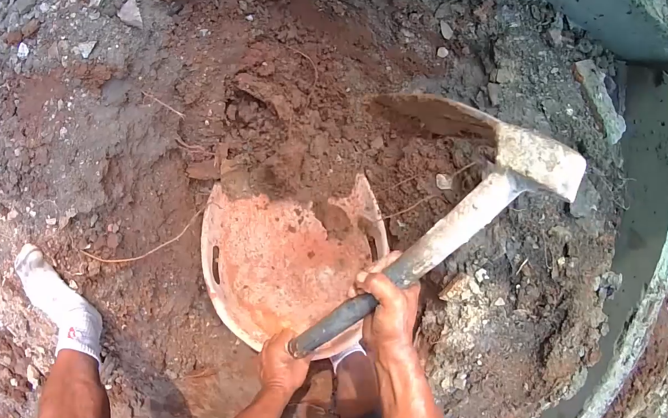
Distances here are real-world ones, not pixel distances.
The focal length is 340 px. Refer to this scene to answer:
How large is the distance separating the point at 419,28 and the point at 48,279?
80.3 centimetres

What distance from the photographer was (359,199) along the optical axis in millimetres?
795

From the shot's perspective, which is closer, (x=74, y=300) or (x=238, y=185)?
(x=74, y=300)

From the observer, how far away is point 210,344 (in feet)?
2.616

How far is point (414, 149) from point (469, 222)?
1.368 feet

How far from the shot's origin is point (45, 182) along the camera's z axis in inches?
16.25

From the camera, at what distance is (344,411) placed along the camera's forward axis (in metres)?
0.561

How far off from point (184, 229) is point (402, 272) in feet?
1.576

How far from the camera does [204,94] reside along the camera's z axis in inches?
23.53

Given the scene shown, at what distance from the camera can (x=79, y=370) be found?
353 mm

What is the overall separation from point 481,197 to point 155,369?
78.1 centimetres

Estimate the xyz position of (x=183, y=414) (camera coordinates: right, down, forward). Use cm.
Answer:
(-33.4, 48.2, 63.8)

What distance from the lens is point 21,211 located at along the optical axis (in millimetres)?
408

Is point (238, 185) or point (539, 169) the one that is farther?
point (238, 185)

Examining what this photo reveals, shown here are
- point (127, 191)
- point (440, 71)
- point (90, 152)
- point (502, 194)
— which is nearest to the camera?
point (502, 194)

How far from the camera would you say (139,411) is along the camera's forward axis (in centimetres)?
60.9

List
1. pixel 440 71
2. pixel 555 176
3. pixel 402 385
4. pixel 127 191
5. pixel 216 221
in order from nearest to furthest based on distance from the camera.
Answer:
pixel 555 176 < pixel 402 385 < pixel 127 191 < pixel 440 71 < pixel 216 221

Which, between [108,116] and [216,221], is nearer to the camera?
[108,116]

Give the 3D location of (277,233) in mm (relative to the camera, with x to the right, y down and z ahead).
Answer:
(-135, 57, 810)

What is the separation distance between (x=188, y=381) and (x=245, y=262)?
0.346 metres

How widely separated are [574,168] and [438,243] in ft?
0.515

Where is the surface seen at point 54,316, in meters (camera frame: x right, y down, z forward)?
(-0.474, 0.186, 0.424)

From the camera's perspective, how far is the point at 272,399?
42.6 cm
